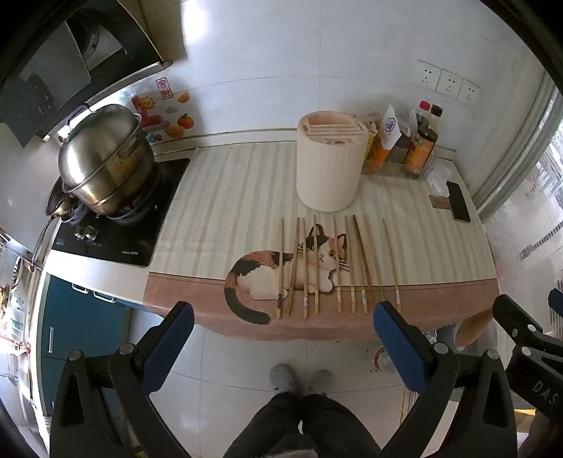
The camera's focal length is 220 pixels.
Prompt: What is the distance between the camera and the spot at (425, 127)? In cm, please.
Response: Approx. 43.0 centimeters.

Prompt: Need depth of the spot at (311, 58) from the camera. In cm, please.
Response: Approx. 40.2 centimeters.

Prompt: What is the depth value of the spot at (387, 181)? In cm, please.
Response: Approx. 56.1 centimeters.

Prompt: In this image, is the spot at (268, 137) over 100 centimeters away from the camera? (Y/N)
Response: N.

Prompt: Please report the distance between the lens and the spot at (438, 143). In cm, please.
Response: Approx. 57.2 centimeters.

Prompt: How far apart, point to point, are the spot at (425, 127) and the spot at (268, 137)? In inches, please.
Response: Approx. 19.2 inches.

